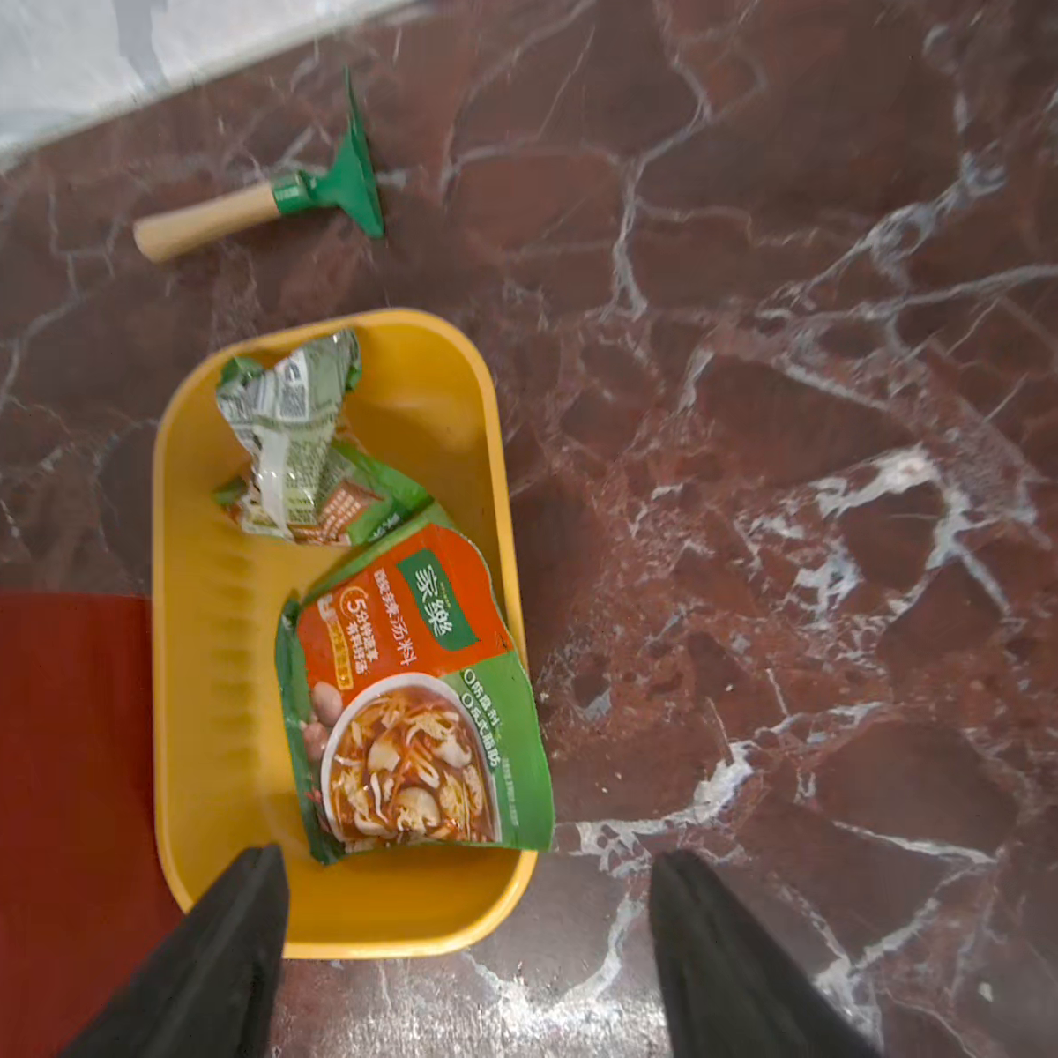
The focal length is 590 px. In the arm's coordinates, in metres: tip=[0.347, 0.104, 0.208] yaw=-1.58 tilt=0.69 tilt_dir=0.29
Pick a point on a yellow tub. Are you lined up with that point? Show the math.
Yellow tub: pixel (223, 715)
Spot straight below the gripper: (546, 754)
Gap right in the picture ≈ -0.159 m
Gap up in the picture ≈ 0.005 m
Picture right, in the arm's axes = (cos(yaw), sin(yaw)) = (cos(-1.58), sin(-1.58)) = (-0.009, -1.000)
Picture up, in the arm's axes = (-sin(yaw), cos(yaw)) = (1.000, -0.009)
Move = gap right · picture right + gap up · picture up = -0.159 · (-0.009, -1.000) + 0.005 · (1.000, -0.009) = (0.006, 0.159) m
Target = tip + move = (0.347, 0.104) + (0.006, 0.159) = (0.353, 0.263) m
Distance to move = √(0.006² + 0.159²) = 0.159 m
Lined up (within 0.02 m)? 0.159 ≥ 0.02, so no
